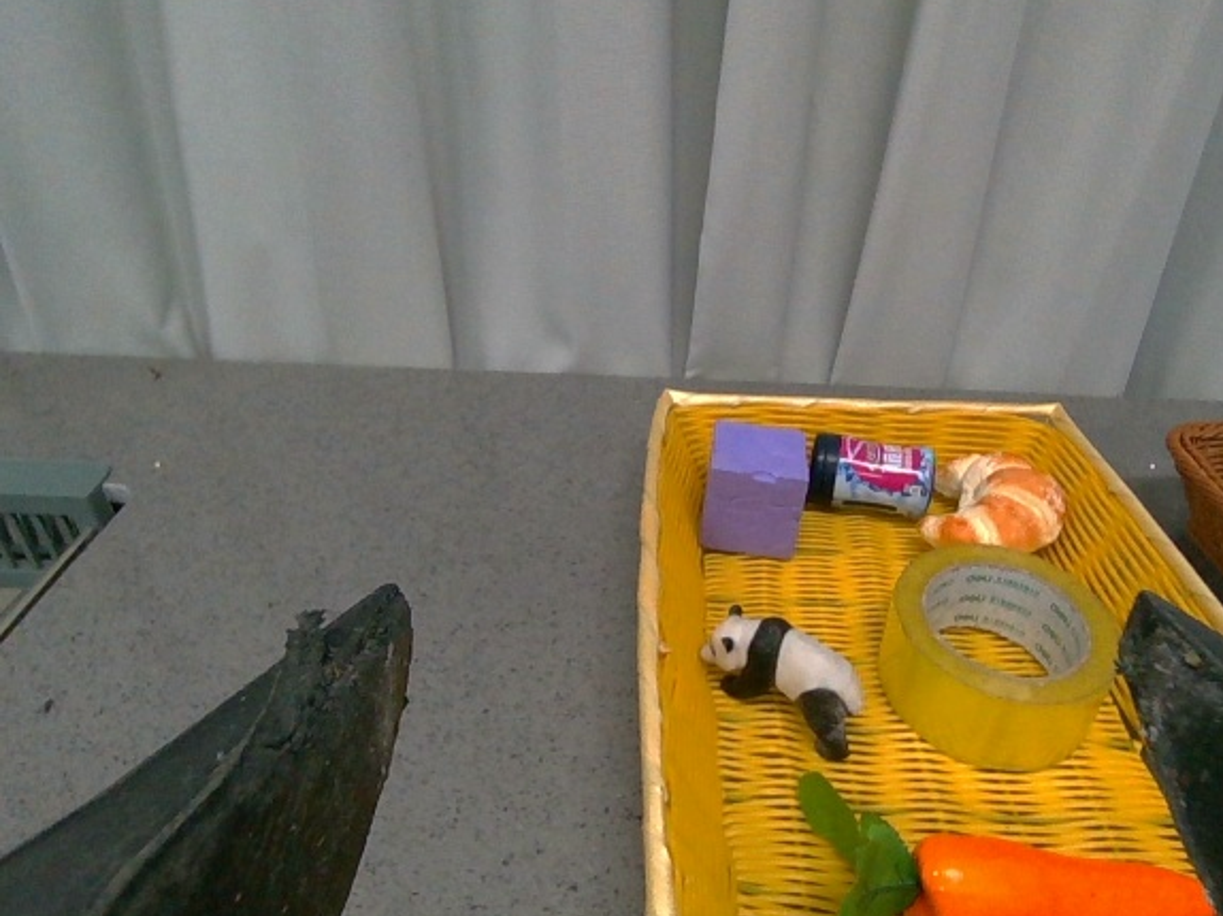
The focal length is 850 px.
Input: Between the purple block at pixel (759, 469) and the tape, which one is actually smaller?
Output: purple block
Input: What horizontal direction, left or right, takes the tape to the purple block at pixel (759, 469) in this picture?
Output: left
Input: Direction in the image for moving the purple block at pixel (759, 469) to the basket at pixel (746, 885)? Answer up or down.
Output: down
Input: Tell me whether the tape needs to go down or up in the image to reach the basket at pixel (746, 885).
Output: down
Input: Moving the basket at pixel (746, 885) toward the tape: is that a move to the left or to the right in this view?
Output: right
